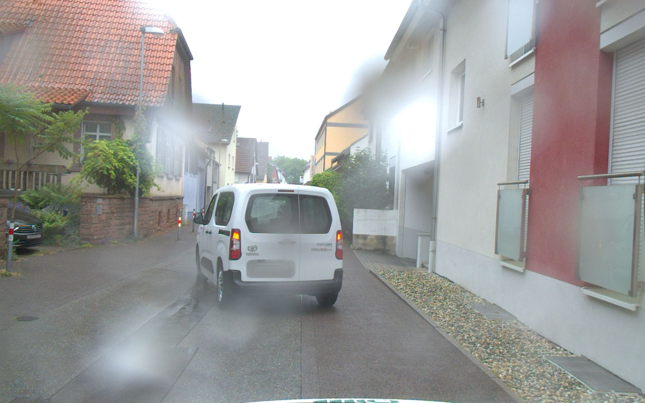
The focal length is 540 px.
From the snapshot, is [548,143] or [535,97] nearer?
[548,143]

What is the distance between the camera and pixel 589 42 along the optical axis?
6.01m

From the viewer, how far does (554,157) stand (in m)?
6.73

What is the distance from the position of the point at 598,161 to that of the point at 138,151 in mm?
14116

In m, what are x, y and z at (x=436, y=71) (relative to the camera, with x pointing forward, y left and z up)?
(13.76, -2.77, 3.08)

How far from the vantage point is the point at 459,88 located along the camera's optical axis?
12079 millimetres

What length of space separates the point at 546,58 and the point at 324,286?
4.13 m

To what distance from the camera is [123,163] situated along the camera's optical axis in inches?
623

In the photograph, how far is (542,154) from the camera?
23.2 feet

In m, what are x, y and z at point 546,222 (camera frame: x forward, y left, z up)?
(6.96, -2.81, -0.30)

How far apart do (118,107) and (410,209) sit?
10.2 m

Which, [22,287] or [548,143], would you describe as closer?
[548,143]

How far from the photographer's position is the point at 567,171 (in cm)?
636

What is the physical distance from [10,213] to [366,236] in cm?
1089

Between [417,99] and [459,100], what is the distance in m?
4.29

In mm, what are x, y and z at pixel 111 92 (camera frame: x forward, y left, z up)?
(18321, 7315, 3418)

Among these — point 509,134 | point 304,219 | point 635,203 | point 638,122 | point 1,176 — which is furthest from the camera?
point 1,176

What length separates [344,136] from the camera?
53.3m

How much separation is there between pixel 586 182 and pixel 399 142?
1306 centimetres

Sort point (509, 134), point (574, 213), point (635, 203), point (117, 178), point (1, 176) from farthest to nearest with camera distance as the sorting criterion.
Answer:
point (1, 176) → point (117, 178) → point (509, 134) → point (574, 213) → point (635, 203)

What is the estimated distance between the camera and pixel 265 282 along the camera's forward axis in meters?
7.35

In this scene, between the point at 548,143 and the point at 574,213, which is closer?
the point at 574,213

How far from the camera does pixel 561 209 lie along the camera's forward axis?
649 cm
